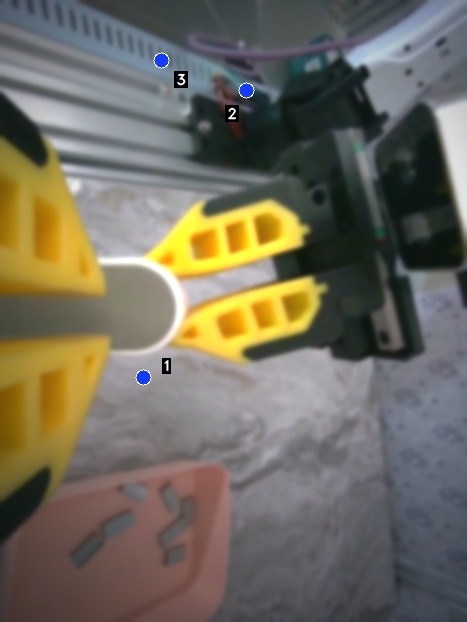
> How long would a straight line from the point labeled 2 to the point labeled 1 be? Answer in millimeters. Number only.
346
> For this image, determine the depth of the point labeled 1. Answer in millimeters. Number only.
343
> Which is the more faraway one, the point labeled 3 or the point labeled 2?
point labeled 2
